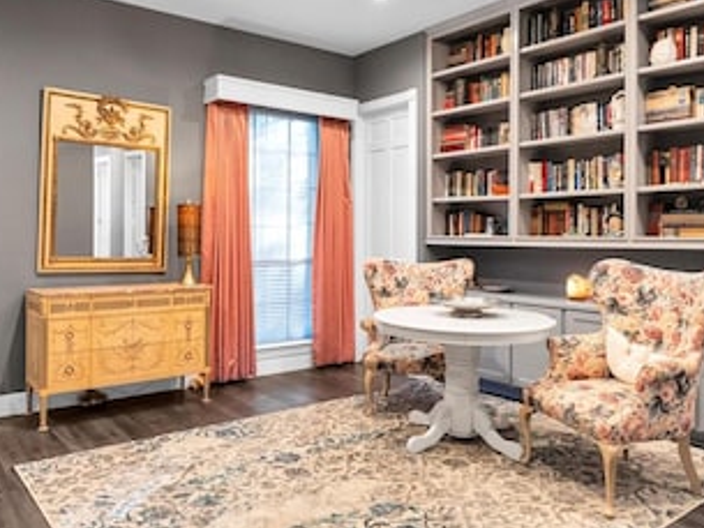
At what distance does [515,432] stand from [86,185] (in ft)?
10.7

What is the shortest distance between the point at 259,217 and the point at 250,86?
1118mm

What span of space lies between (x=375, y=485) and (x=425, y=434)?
2.02 feet

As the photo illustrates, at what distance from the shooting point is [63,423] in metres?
3.76

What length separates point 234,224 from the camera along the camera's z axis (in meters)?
4.93

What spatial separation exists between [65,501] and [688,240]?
3.55 meters

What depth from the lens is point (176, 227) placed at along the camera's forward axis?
463 cm

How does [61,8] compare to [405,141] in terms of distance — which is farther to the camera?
[405,141]

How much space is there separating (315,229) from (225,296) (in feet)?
3.60

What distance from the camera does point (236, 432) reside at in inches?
142

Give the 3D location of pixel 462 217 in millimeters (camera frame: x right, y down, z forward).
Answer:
(884, -379, 5092)

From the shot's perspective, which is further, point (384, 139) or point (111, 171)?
point (384, 139)

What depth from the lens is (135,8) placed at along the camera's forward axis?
14.4 feet

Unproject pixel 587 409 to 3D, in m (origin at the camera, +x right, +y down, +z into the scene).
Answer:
(1.01, 0.63, 2.75)

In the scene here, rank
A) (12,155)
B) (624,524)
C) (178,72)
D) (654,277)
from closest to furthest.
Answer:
(624,524) < (654,277) < (12,155) < (178,72)

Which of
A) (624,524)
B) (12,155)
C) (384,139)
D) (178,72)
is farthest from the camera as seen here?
(384,139)

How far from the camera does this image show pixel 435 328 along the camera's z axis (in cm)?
298

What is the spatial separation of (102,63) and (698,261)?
4163 mm

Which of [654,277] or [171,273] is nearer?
[654,277]

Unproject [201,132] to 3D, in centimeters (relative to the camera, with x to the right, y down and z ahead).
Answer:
(-120, -104, 478)

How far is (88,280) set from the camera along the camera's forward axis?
426 cm

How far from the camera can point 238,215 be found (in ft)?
16.2

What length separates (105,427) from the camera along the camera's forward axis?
3683 millimetres
